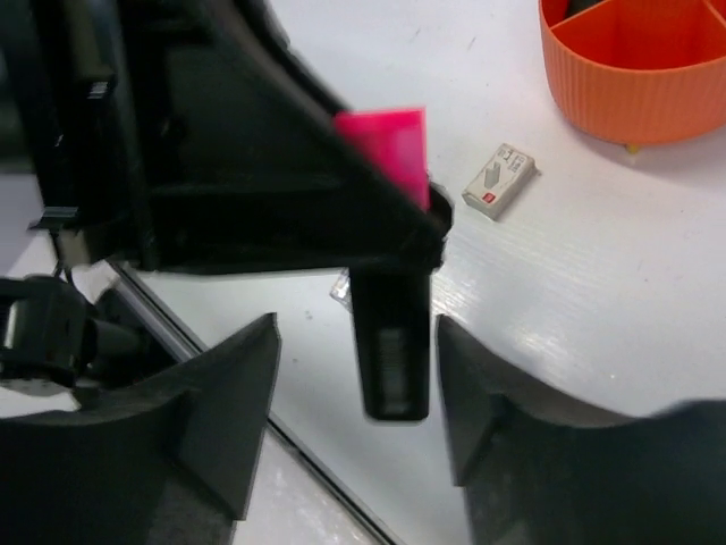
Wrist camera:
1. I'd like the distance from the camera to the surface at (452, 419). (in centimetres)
11.6 centimetres
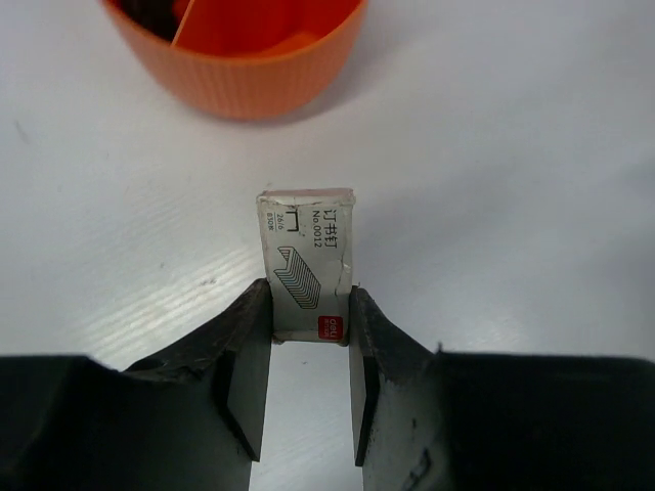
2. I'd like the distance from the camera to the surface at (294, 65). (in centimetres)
19.4 centimetres
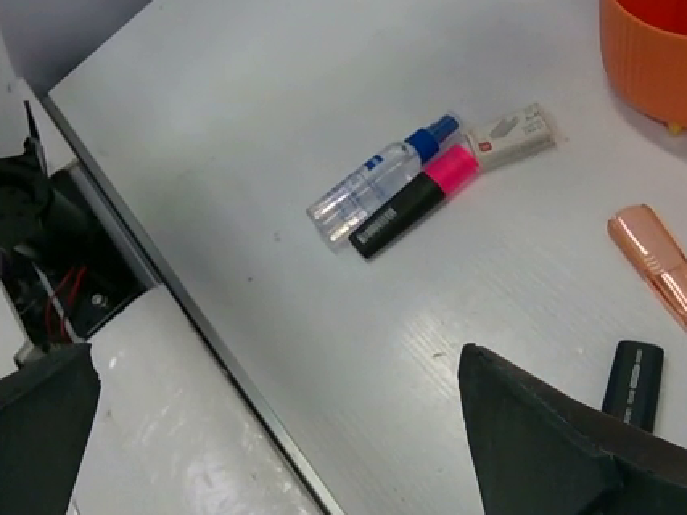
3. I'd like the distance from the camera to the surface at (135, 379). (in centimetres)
47.2 centimetres
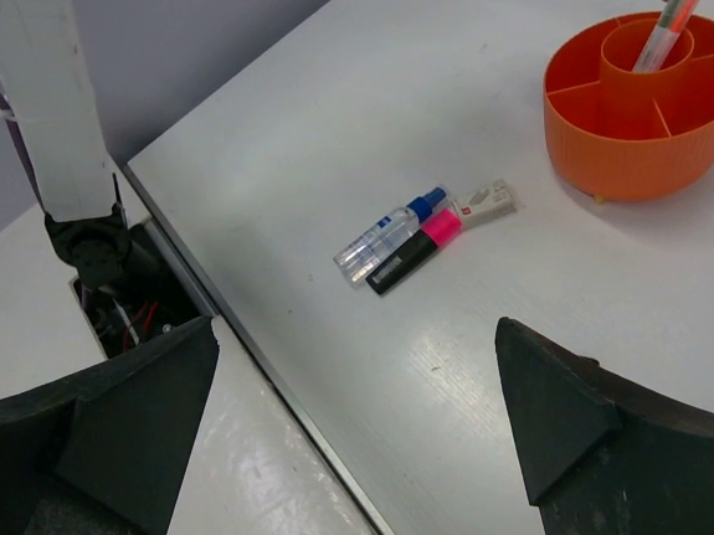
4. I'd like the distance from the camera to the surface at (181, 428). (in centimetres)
12.5 centimetres
